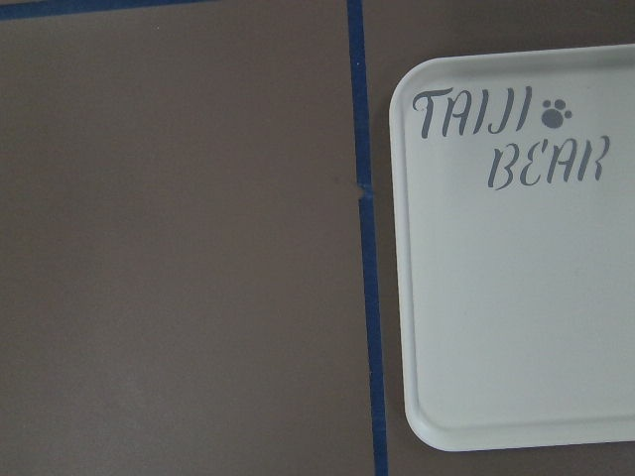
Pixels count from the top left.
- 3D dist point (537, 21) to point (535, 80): 38 millimeters
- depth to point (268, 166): 314 millimeters
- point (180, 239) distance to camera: 322 millimeters
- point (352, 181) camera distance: 314 millimeters
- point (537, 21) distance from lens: 298 millimeters
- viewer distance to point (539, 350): 322 millimeters
